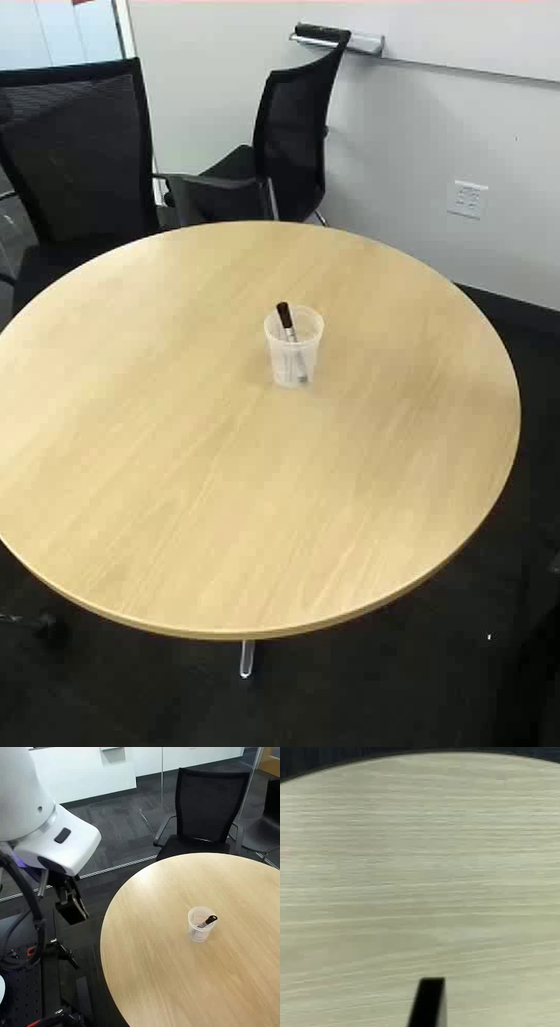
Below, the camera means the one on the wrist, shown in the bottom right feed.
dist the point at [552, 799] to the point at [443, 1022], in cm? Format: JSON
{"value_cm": 42.2}
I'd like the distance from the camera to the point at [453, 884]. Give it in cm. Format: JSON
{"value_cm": 54.7}
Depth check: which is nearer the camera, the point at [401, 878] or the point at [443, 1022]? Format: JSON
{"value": "point at [443, 1022]"}
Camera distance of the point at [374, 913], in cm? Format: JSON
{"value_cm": 54.9}
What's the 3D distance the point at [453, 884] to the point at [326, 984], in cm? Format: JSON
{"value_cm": 16.2}
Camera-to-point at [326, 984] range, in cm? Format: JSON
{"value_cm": 56.6}
